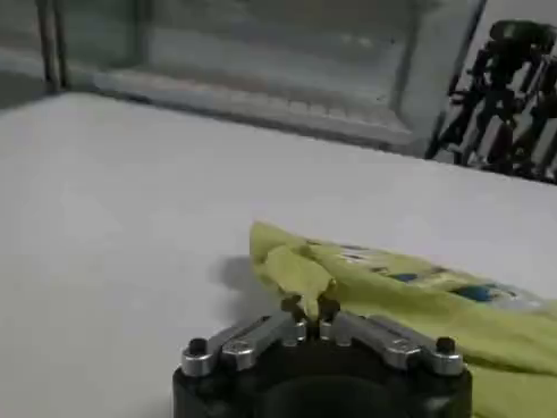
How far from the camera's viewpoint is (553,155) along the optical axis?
3.841ft

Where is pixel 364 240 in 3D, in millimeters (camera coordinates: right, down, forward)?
(79, 29, 343)

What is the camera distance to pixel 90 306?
222mm

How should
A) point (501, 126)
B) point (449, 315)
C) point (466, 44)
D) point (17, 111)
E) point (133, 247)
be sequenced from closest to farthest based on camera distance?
point (449, 315) → point (133, 247) → point (17, 111) → point (466, 44) → point (501, 126)

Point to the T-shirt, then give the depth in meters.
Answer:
[433,312], 0.240 meters

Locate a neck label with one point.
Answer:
(422,276)

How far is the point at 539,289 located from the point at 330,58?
3.702 feet

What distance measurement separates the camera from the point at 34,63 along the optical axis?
98.0cm

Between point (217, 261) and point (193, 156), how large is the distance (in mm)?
212

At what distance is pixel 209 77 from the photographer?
120.2cm

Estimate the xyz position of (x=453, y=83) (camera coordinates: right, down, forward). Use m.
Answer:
(0.406, -0.291, 0.861)

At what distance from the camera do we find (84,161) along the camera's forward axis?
0.39 m

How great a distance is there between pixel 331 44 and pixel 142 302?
1.23 metres

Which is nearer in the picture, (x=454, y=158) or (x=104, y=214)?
(x=104, y=214)

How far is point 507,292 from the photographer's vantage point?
263mm

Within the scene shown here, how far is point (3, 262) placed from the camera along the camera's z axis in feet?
0.80

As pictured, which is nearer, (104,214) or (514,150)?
(104,214)

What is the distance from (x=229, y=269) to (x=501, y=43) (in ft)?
3.87

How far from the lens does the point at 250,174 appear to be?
436mm
